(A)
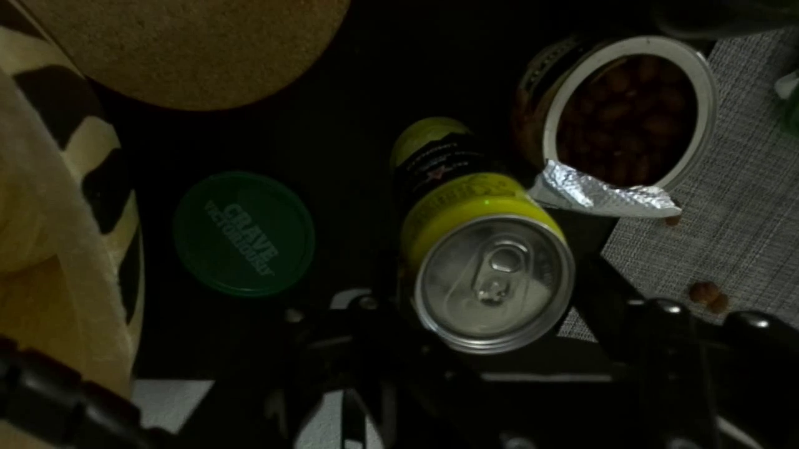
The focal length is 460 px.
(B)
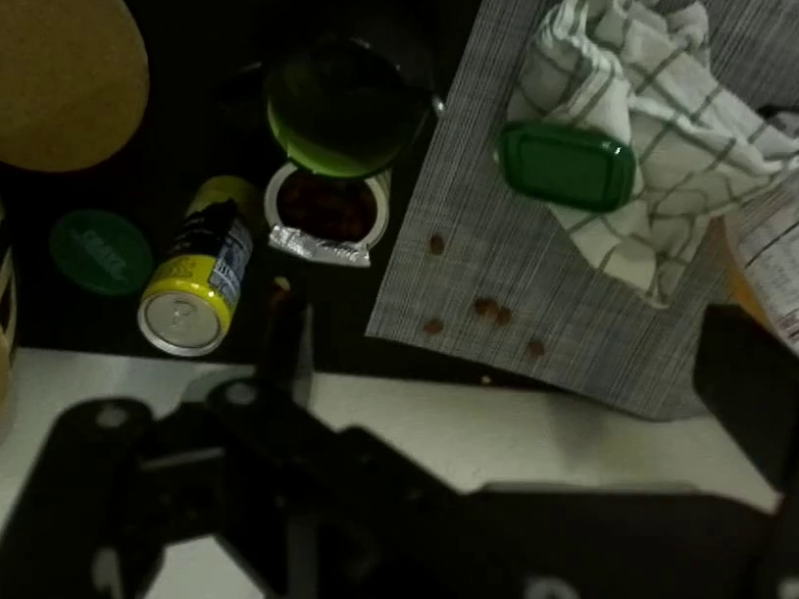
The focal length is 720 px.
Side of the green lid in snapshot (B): left.
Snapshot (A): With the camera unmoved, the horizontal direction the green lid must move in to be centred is right.
